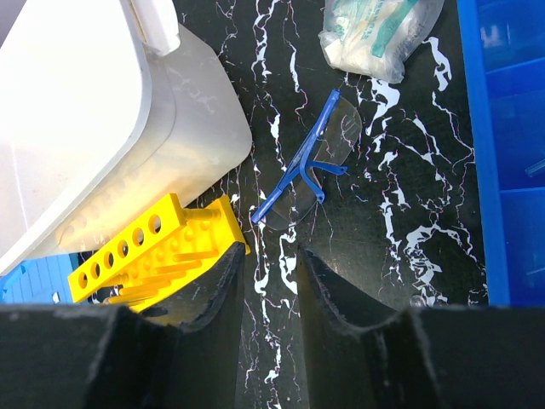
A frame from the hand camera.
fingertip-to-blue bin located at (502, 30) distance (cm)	27.7
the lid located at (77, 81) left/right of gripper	left
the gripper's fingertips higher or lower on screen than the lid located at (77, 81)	lower
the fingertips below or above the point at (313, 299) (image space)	above
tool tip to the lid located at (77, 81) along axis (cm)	32.6
